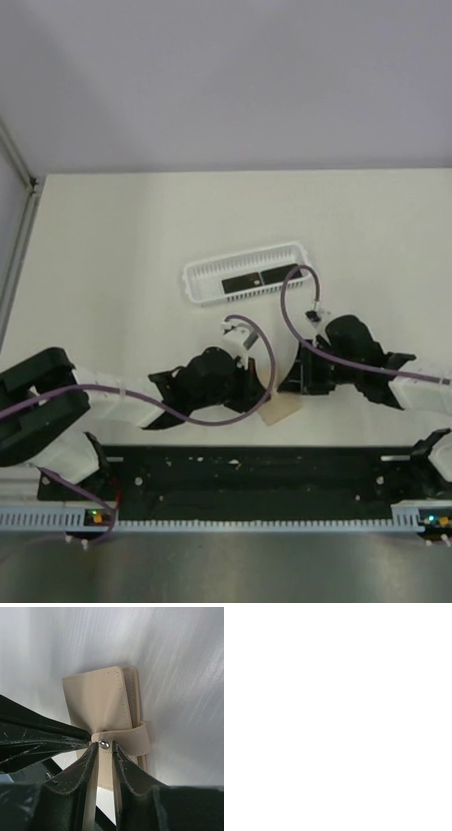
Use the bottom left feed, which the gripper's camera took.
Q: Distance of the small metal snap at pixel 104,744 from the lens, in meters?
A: 0.16 m
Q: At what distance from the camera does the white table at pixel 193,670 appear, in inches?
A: 5 in
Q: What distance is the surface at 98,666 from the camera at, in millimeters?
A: 165 mm
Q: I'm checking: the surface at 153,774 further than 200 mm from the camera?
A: no
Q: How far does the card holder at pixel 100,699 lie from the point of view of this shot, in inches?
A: 6 in
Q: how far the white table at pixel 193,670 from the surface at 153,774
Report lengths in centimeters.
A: 9 cm
